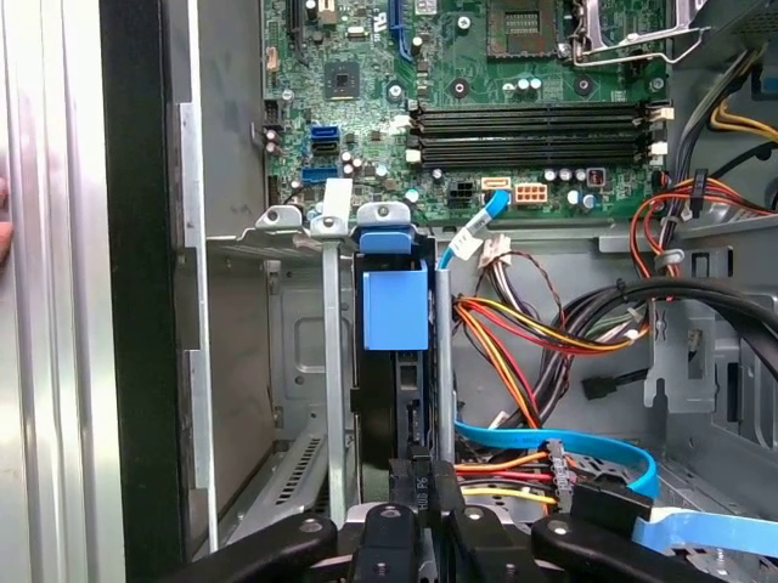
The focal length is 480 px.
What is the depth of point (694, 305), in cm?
25.3
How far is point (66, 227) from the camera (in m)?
0.32
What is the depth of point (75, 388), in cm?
32.7
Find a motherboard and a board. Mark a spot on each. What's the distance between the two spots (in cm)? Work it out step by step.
Motherboard: pixel (433, 102), depth ≈ 29.5 cm
Board: pixel (366, 108), depth ≈ 29.6 cm
Offset in the image plane ≈ 4.1 cm
Depth offset = 29.6 − 29.5 = 0.1 cm
Straight-line distance = √(offset in the image plane² + depth offset²) = √(4.1² + 0.1²) = 4.1 cm
